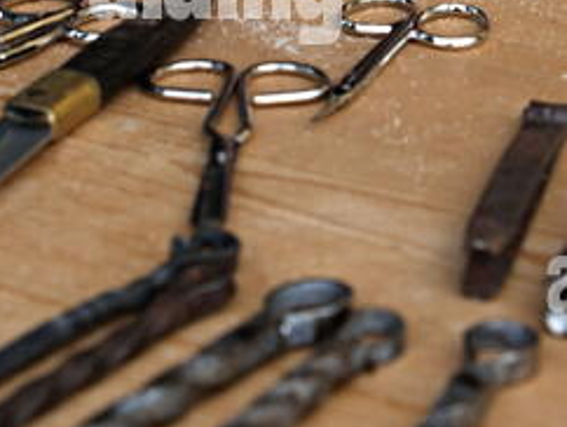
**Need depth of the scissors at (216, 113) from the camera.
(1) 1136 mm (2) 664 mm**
(2) 664 mm

